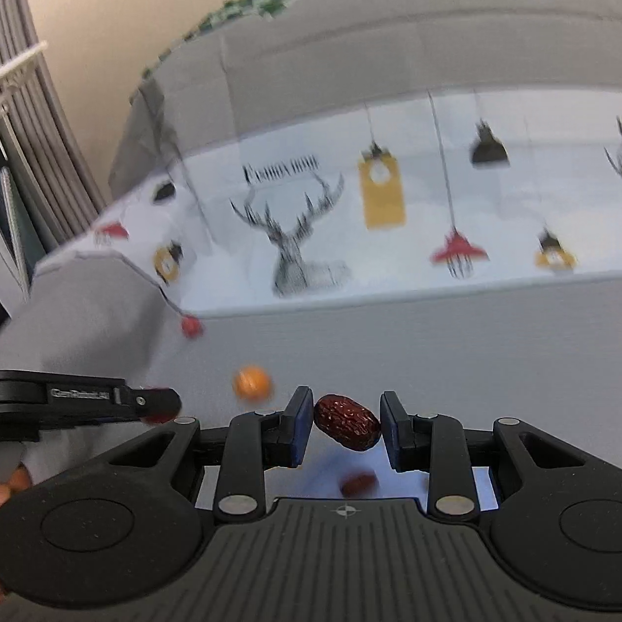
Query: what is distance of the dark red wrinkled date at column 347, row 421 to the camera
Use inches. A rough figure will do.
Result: That's 6 in.
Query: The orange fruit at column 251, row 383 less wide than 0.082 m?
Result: Yes.
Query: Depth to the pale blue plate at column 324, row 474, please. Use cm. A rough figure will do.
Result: Maybe 30 cm.
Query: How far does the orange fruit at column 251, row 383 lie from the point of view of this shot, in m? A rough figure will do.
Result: The orange fruit at column 251, row 383 sits about 0.39 m away.
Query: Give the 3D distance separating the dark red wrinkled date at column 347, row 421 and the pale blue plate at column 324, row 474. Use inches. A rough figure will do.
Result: Somewhere around 7 in.
